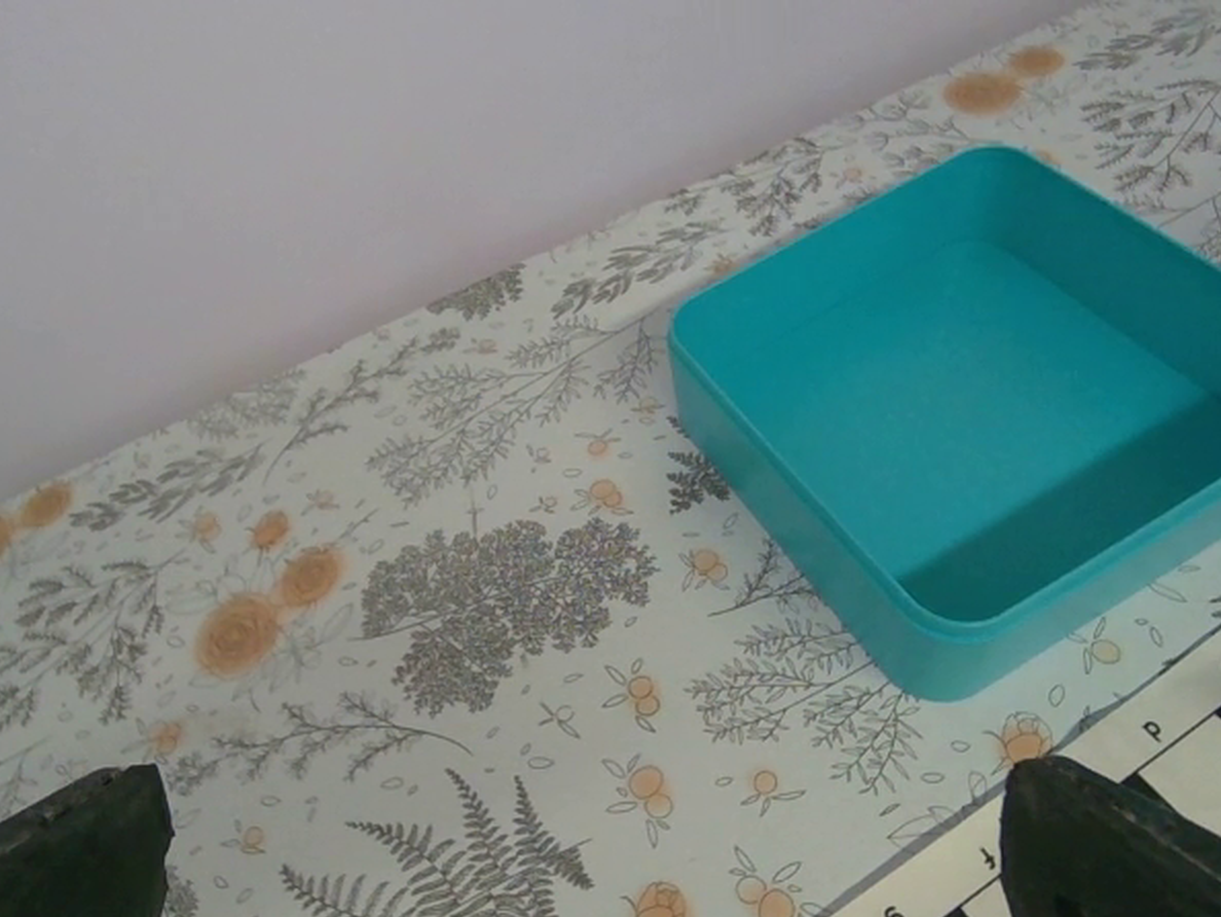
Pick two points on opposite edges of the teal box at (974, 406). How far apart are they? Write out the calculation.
True span: about 19.5 cm
Opposite edges: (771, 534), (1206, 261)
Apparent span = sqrt((1206 - 771)^2 + (534 - 261)^2) = 514 px
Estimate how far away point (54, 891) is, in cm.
7.6
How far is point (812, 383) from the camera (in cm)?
40.9
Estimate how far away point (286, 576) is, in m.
0.414
